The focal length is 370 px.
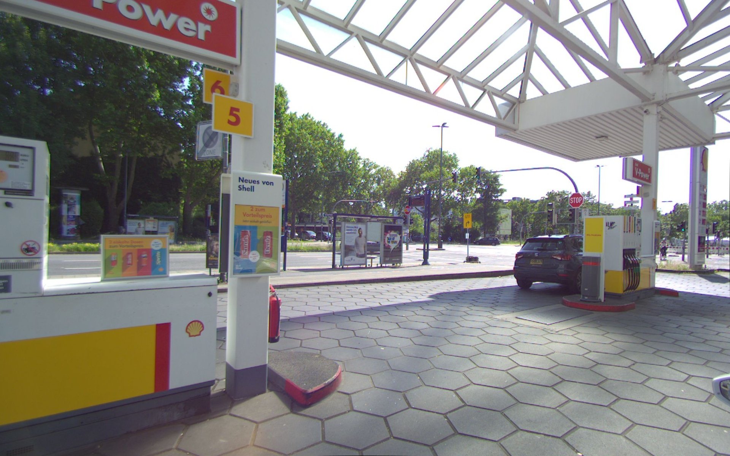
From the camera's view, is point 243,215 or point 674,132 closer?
point 243,215

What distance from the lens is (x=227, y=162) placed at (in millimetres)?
3279

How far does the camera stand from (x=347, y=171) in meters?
59.5

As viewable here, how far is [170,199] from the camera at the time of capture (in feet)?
121

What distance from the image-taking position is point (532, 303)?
26.0 ft

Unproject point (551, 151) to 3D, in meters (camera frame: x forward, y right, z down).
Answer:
(16.11, 7.91, -3.27)

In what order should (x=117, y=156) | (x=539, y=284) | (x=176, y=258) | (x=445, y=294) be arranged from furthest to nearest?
(x=117, y=156) > (x=176, y=258) > (x=539, y=284) > (x=445, y=294)

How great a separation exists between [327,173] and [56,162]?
3336 centimetres

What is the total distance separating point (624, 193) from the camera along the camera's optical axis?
23.7m

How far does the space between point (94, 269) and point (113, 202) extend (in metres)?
42.2

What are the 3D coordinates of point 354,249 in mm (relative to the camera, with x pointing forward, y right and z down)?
(16799, -590, 819)

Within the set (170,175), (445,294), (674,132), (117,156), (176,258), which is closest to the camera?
(445,294)

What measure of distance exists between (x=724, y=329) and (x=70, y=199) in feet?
133

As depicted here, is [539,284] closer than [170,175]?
Yes

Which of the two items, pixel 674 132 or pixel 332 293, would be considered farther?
pixel 674 132

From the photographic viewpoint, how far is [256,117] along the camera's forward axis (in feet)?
10.7

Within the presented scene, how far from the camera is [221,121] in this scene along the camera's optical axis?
3064 mm

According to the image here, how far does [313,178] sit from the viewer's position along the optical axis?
188ft

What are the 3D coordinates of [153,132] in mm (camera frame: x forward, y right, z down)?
(36034, -20595, -9073)

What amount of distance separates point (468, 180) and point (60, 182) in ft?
209

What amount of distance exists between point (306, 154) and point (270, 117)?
170ft

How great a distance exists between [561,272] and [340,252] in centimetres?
906

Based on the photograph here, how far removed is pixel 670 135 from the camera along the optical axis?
43.3 ft
